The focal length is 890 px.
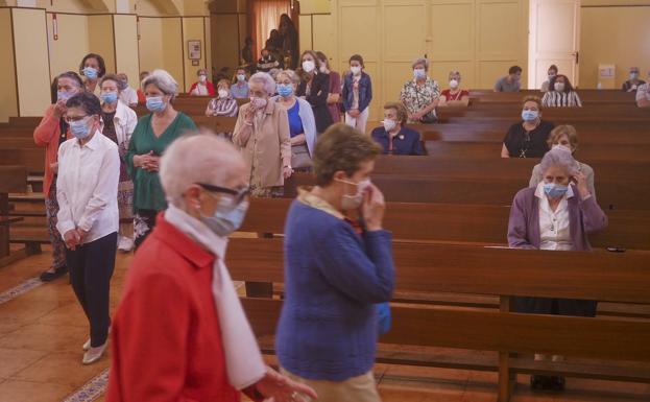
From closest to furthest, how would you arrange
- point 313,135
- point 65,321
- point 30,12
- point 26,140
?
point 65,321 → point 313,135 → point 26,140 → point 30,12

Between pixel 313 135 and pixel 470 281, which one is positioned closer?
pixel 470 281

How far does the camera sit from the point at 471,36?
17.5 m

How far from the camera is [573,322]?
13.0 ft

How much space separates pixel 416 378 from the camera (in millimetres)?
4645

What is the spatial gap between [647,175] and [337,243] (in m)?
4.46

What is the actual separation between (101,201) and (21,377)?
3.47ft

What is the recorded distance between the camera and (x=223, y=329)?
77.7 inches

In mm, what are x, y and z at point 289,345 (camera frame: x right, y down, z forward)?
(-106, 430, 2648)

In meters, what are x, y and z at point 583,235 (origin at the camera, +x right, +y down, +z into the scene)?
(1.35, 0.18, 4.62)

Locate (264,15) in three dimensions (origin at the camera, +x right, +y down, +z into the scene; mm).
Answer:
(-1534, -4708, 22484)

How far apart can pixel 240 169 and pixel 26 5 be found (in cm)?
1305

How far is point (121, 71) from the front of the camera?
667 inches

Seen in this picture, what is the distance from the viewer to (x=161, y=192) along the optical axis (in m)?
5.02

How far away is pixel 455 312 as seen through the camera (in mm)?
4129

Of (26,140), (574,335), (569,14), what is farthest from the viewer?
(569,14)

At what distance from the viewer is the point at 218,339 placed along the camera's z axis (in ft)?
6.45

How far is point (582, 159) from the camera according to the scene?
23.1 ft

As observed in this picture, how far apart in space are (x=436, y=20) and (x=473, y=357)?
13.9 metres

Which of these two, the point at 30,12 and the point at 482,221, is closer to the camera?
the point at 482,221

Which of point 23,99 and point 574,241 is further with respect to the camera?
point 23,99

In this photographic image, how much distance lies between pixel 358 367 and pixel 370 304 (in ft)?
0.61

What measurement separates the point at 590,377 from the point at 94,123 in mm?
2781
